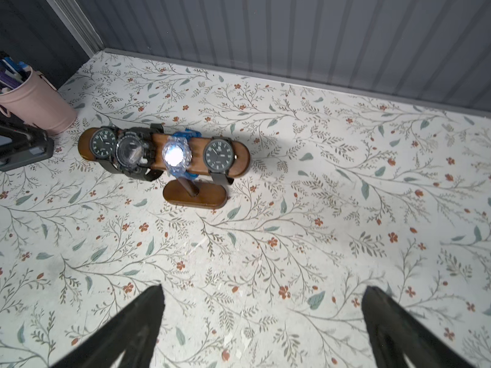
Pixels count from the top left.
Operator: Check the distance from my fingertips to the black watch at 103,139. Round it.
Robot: 0.31 m
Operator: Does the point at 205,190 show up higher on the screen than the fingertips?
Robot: yes
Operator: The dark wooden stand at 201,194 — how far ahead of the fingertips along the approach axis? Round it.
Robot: 0.28 m
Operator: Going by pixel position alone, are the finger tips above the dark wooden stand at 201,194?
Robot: no
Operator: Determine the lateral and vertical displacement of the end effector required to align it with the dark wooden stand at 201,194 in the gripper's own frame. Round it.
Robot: 0.13 m to the left, 0.11 m down
